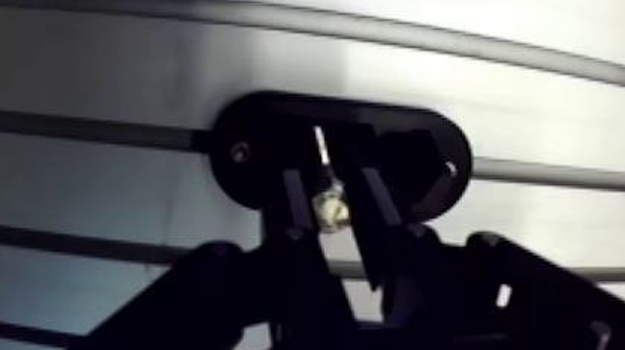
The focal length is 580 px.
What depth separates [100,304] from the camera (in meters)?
0.23

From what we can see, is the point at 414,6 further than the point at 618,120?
No

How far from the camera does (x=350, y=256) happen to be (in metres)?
0.24

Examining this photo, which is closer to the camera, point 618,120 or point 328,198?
point 328,198

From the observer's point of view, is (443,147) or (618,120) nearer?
(443,147)

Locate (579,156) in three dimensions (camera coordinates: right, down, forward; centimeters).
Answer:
(12.4, -0.7, 24.5)

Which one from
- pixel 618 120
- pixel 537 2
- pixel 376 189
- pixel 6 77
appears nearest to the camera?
pixel 376 189

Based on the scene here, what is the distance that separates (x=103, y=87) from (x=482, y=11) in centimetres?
15.1

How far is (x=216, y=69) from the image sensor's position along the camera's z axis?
0.682 ft

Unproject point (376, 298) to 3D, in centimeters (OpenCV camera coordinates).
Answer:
(2.9, 5.4, 24.9)

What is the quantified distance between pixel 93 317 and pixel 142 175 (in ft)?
0.23

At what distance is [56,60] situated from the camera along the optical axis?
197mm

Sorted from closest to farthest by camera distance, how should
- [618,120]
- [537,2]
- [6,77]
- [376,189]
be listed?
[376,189]
[6,77]
[537,2]
[618,120]

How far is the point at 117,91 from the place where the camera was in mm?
204

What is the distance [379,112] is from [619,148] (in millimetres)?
128

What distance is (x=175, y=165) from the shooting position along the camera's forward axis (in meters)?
0.22

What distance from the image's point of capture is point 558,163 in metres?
0.24

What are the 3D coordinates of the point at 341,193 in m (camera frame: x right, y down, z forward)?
(0.009, 0.006, 0.178)

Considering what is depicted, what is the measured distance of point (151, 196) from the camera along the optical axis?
0.22 meters

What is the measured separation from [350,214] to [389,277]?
0.130ft

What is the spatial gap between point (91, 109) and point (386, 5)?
119 millimetres

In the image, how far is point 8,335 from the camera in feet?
0.76

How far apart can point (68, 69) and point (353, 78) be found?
0.356 feet
